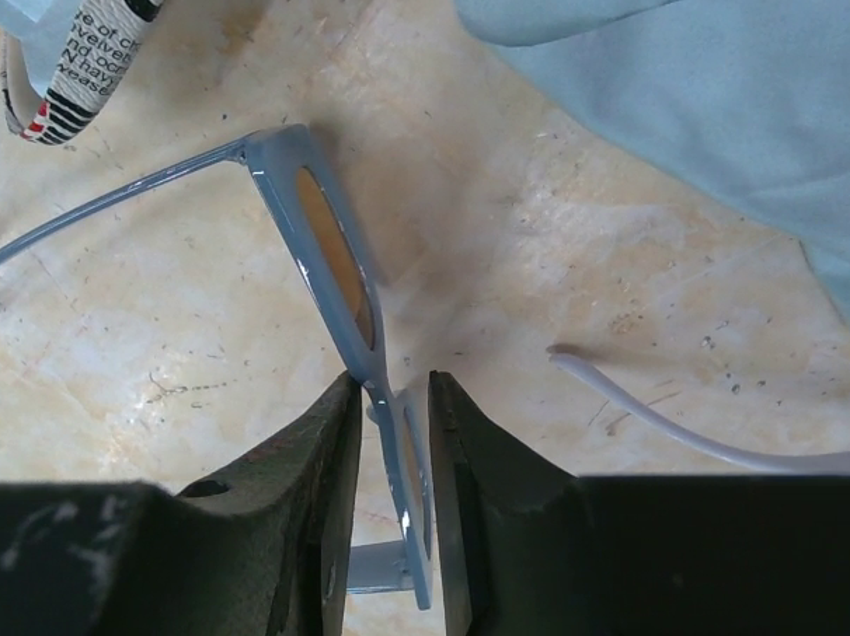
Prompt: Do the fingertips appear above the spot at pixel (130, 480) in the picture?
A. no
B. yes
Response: B

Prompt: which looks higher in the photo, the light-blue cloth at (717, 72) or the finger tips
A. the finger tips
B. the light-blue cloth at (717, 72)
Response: B

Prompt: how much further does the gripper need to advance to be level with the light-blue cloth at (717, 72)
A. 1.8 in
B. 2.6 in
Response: A

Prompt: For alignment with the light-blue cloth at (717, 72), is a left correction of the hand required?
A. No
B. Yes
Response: A

